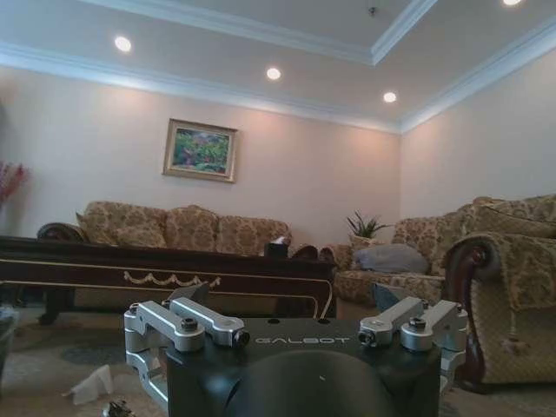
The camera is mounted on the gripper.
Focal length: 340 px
Question: Tell me the distance between the black tissue box at <278, 248> and the white tissue at <91, 384>.
A) 1.17 metres
B) 0.13 metres
C) 0.57 metres
D) 0.28 metres
Answer: A)

Question: How much farther than the white tissue at <91, 384> is the black tissue box at <278, 248> from the camera?
A) 0.32 metres
B) 0.93 metres
C) 0.54 metres
Answer: B)

Question: what is distance between the spot at <196, 139> and the table at <175, 270>
A) 2.61 metres
B) 7.44 metres
C) 4.40 metres
Answer: A)

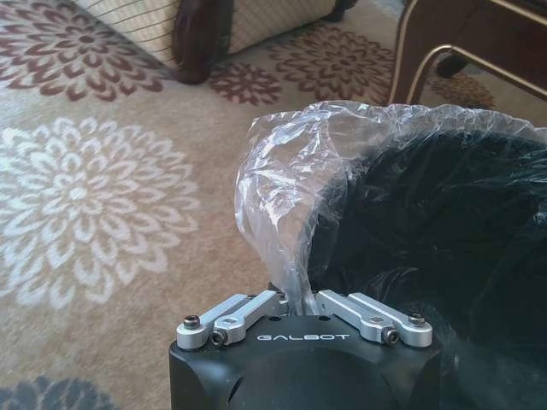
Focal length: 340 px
Question: Tell me the distance between the spot at <233, 274> and the spot at <337, 14>.
A) 1.27 metres
B) 0.68 metres
Answer: A)

Question: How much farther than the spot at <92, 217> is the spot at <337, 14> from the camera?
A) 1.25 metres
B) 3.21 metres
C) 0.78 metres
D) 2.00 metres
Answer: C)

Question: what is distance between the spot at <152, 121> and the spot at <71, 275>
A) 0.42 metres
B) 0.23 metres
Answer: A)

